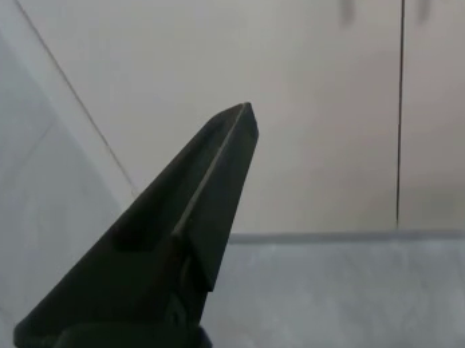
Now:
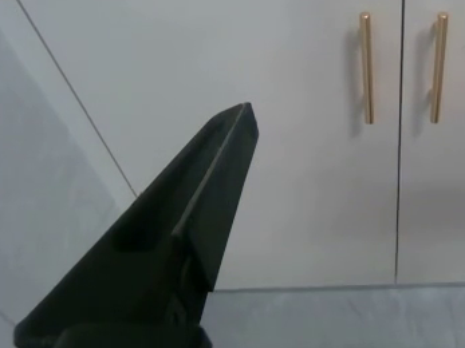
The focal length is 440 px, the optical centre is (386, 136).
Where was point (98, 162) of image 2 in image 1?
[27, 40]
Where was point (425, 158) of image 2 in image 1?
[433, 59]
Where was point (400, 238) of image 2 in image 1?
[401, 174]
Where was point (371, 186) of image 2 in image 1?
[369, 100]
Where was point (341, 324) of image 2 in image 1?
[334, 278]
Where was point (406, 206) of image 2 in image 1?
[409, 129]
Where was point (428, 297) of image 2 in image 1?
[433, 250]
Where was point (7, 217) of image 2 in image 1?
out of view
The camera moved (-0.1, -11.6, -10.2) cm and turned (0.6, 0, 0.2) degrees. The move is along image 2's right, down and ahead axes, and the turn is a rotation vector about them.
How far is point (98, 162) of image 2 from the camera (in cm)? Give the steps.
In image 1: (27, 40)
Lens distortion: too large to triangulate
Estimated depth: about 51.3 cm
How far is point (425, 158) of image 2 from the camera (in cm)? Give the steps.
In image 1: (433, 59)
Lens distortion: small
With the camera's turn undone = (433, 59) rotated by (-0.6, 0, -0.2) degrees = (433, 64)
Parallax in y = 64 - 158 = -94 px
Pixels from centre = 64 - 136 = -72 px
Depth = (focal length * move down - pixels from centre * move ahead) / parallax = (440 * (-11.6) - (-72) * (-10.2)) / (-94) = (-5104 - 734.4) / (-94) = -5838.4 / (-94) = 62.1 cm
